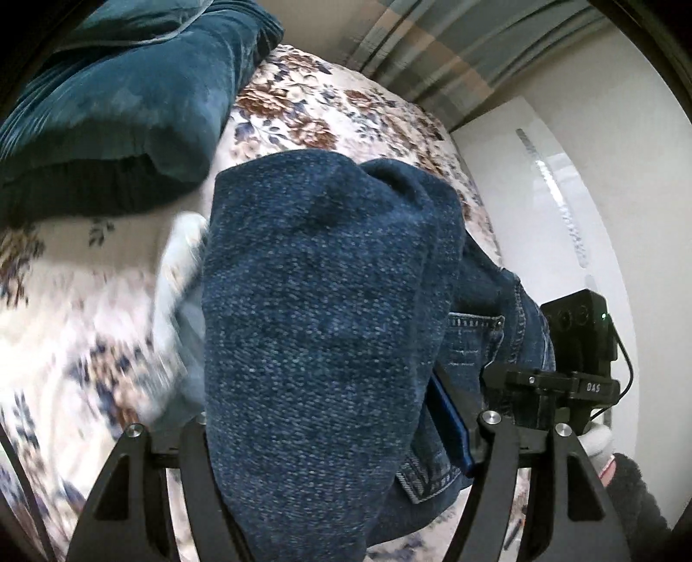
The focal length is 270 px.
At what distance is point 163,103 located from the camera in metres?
0.209

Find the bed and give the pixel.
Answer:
(87, 302)

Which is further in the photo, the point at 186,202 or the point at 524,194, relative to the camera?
the point at 524,194

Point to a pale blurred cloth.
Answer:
(177, 302)

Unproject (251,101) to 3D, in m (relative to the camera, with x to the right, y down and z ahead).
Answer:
(-0.230, -0.459, 0.476)

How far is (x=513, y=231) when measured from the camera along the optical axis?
2.962 ft

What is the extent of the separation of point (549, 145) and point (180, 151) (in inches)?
49.71

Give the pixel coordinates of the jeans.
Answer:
(320, 328)

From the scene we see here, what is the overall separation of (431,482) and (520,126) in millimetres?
1356

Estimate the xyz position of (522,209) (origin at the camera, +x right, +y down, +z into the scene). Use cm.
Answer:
(70.9, -34.5, 87.1)

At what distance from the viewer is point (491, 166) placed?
0.968 m

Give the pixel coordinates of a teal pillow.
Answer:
(113, 100)

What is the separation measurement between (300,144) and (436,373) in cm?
56.5

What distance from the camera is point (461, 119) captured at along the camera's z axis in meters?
1.067

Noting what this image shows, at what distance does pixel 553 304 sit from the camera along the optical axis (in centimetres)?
20.0

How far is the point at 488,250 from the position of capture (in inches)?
32.34

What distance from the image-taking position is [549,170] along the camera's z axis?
30.01 inches

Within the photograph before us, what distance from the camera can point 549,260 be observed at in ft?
2.579

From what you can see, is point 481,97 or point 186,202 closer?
point 186,202

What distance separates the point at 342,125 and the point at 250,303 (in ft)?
2.293

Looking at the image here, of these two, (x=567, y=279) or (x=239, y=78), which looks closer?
(x=239, y=78)
